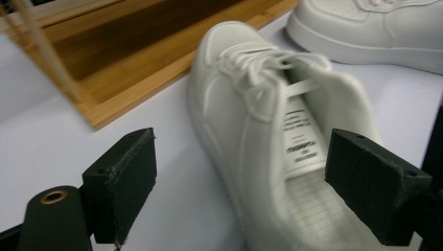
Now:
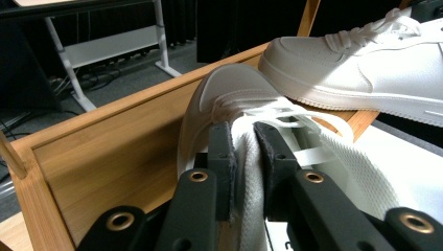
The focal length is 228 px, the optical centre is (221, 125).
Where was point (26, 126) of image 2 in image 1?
out of view
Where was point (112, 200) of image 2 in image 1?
out of view
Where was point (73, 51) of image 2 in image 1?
out of view
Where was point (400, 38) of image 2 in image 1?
out of view
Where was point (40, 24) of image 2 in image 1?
out of view
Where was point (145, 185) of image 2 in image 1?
out of view
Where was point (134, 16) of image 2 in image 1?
out of view
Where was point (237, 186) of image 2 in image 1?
moved
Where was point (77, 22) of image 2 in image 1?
out of view
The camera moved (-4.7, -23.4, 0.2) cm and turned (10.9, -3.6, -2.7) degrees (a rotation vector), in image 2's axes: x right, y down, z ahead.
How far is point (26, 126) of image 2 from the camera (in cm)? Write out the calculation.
Same point in image 1: out of view, so can't triangulate
Estimated depth ~ 154.2 cm
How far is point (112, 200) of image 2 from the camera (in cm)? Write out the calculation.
Same point in image 1: out of view, so can't triangulate
Estimated depth ~ 18.1 cm
